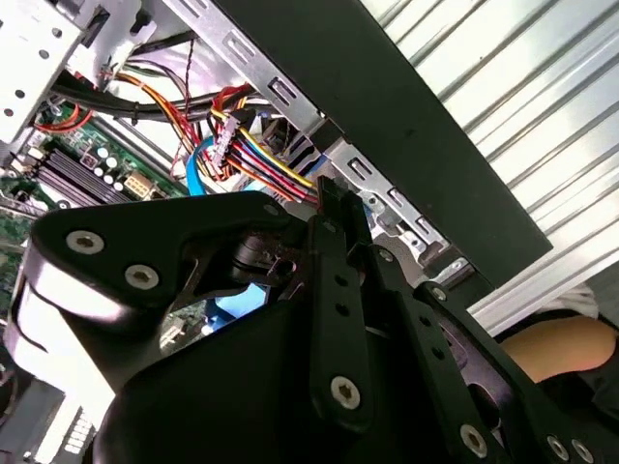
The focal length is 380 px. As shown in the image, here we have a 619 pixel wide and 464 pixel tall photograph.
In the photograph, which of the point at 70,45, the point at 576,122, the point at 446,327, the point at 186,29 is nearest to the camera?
the point at 446,327

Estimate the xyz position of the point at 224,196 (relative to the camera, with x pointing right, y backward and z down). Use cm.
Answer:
(-2.3, -10.7, -0.9)

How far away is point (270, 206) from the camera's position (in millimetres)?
116

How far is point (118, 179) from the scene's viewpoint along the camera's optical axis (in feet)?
1.045

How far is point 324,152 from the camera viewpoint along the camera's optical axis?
16.5cm

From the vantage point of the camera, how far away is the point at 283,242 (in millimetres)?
112

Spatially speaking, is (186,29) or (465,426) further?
(186,29)

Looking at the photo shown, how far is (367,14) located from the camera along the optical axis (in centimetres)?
13.3

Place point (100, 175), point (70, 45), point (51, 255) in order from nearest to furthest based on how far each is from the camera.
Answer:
point (51, 255), point (70, 45), point (100, 175)

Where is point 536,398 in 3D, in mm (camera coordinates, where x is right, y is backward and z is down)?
(55, -91, 41)

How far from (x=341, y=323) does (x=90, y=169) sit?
12.07 inches

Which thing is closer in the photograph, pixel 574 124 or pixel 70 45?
pixel 70 45

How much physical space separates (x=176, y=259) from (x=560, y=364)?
536 millimetres

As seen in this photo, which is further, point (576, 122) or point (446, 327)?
point (576, 122)

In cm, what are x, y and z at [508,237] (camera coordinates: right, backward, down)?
(9.9, -18.8, 0.4)

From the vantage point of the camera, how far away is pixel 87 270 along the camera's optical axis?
0.066m

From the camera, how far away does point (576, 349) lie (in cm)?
46.1

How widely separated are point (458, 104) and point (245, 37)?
0.250m

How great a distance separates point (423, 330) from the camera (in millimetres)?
90

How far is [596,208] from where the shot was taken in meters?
0.391

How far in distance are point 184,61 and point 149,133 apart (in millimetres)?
66

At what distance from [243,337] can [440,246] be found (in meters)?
0.147

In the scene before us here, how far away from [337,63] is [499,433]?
0.126 meters
